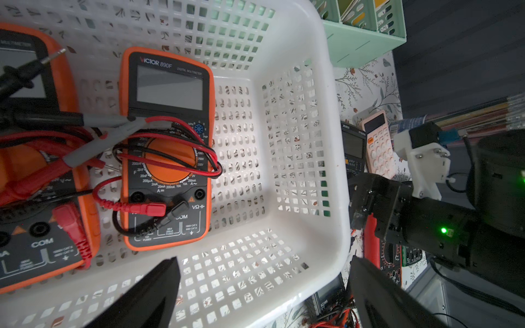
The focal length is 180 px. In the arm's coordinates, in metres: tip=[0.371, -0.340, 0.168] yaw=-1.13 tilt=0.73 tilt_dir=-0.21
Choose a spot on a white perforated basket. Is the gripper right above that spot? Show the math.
White perforated basket: at (272, 251)
Going straight down, the gripper lands at: (212, 225)
Offset right in the picture ≈ 0.066 m
Offset up in the picture ≈ -0.032 m
Picture right, in the arm's axes = (cos(yaw), sin(yaw)) = (cos(-1.13), sin(-1.13)) = (0.427, -0.904)
Picture up, in the arm's axes = (-sin(yaw), cos(yaw)) = (0.904, 0.427)
Move = offset right × picture right + offset up × picture up = 0.066 × (0.427, -0.904) + (-0.032) × (0.904, 0.427) = (-0.001, -0.073) m
Target = tip + move = (0.371, -0.340) + (-0.001, -0.073) = (0.370, -0.413) m
Length of the move = √((-0.001)² + (-0.073)²) = 0.073 m
Lined up (within 0.02 m)? 0.073 ≥ 0.02, so no
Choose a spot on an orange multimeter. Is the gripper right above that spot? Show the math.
Orange multimeter: at (166, 83)
Going straight down, the gripper lands at: (212, 225)
Offset right in the picture ≈ -0.046 m
Offset up in the picture ≈ 0.127 m
Picture right, in the arm's axes = (cos(yaw), sin(yaw)) = (cos(-1.13), sin(-1.13)) = (0.427, -0.904)
Picture up, in the arm's axes = (-sin(yaw), cos(yaw)) = (0.904, 0.427)
Move = offset right × picture right + offset up × picture up = -0.046 × (0.427, -0.904) + 0.127 × (0.904, 0.427) = (0.095, 0.096) m
Target = tip + move = (0.371, -0.340) + (0.095, 0.096) = (0.466, -0.244) m
Length of the move = √(0.095² + 0.096²) = 0.135 m
Lined up (within 0.02 m)? 0.135 ≥ 0.02, so no
